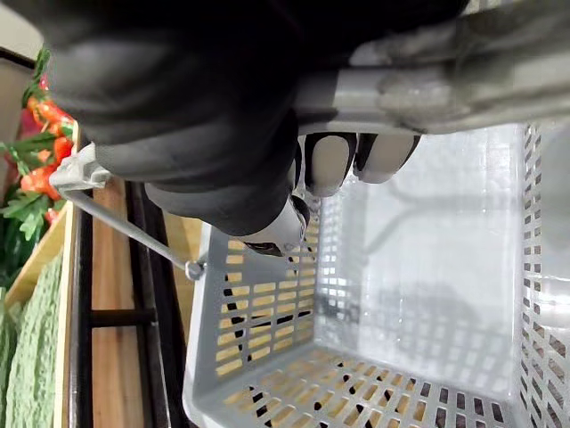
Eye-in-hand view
- In terms of depth, which comes first from the camera: the surface at x=191, y=185 or the surface at x=113, y=86?
- The surface at x=113, y=86
- In terms of depth, which comes first from the camera: the surface at x=353, y=304 or the surface at x=434, y=374?
- The surface at x=434, y=374
- In terms of depth, which comes first from the camera: the surface at x=375, y=269 or the surface at x=379, y=383?
- The surface at x=379, y=383
- Need depth of the surface at x=502, y=393 from the camera. [centimetres]
- 24 centimetres
